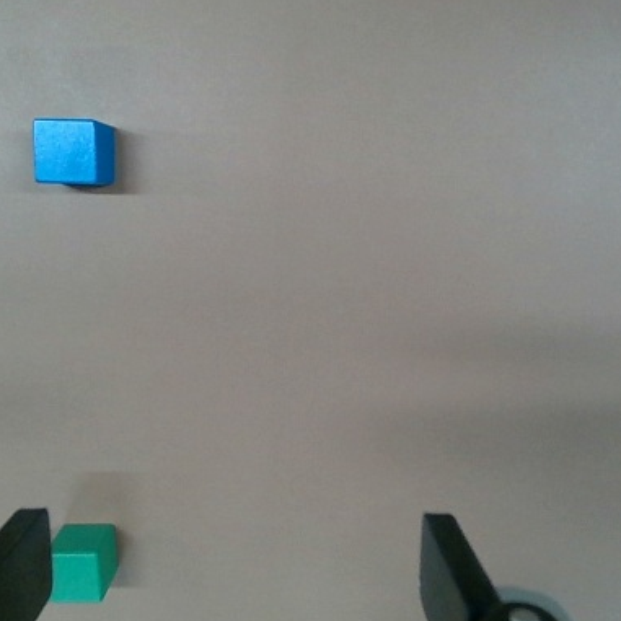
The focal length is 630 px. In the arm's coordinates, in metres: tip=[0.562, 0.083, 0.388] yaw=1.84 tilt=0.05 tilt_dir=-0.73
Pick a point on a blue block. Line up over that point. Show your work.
Blue block: pixel (72, 145)
Going straight down, the gripper lands at: (285, 304)
Offset right in the picture ≈ -0.159 m
Offset up in the picture ≈ 0.132 m
Picture right, in the arm's axes = (cos(yaw), sin(yaw)) = (cos(1.84), sin(1.84)) = (-0.266, 0.964)
Picture up, in the arm's axes = (-sin(yaw), cos(yaw)) = (-0.964, -0.266)
Move = offset right × picture right + offset up × picture up = -0.159 × (-0.266, 0.964) + 0.132 × (-0.964, -0.266) = (-0.085, -0.188) m
Goal = tip + move = (0.562, 0.083) + (-0.085, -0.188) = (0.477, -0.105) m
Length of the move = √((-0.085)² + (-0.188)²) = 0.206 m
Lined up to begin with (within 0.02 m)? 0.206 ≥ 0.02, so no
